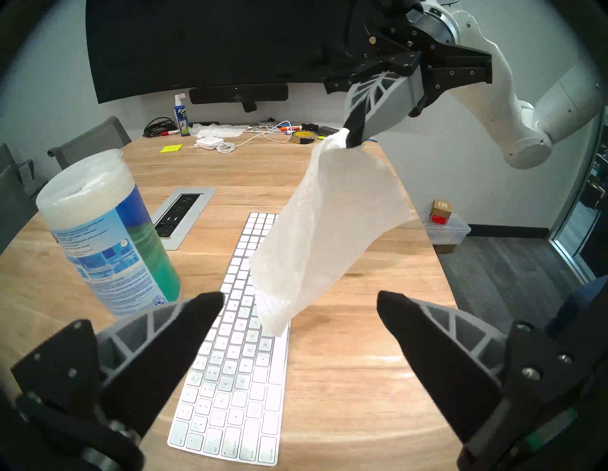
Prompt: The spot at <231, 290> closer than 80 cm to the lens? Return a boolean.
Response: True

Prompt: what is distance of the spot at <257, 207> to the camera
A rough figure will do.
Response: 54 cm from the camera.

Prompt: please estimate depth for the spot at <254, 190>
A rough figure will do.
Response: I'd estimate 60 cm.

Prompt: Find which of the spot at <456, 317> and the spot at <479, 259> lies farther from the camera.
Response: The spot at <479, 259> is further.

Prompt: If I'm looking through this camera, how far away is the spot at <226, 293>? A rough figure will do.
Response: 34 cm from the camera.

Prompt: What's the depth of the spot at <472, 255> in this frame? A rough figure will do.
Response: Somewhere near 149 cm.

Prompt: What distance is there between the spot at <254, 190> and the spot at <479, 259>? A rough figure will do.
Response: 161 cm

